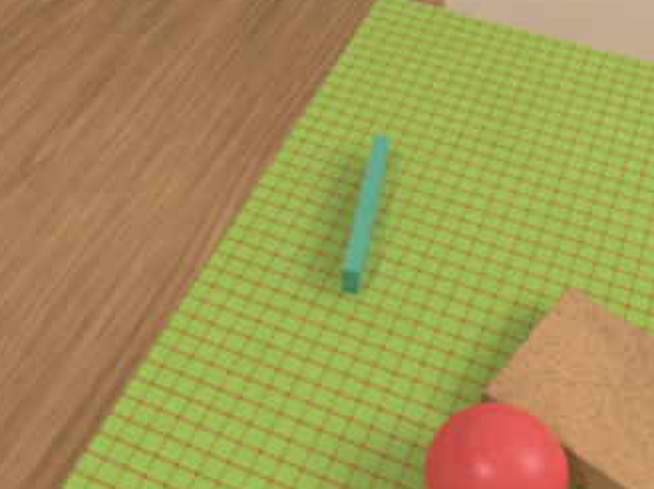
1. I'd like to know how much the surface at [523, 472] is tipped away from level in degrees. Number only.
24
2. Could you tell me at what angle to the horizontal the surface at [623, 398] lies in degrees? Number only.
0
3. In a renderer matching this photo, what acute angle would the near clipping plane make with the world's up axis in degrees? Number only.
52
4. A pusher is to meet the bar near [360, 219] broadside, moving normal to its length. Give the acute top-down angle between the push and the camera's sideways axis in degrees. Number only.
10
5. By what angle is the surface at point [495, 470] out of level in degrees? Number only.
23
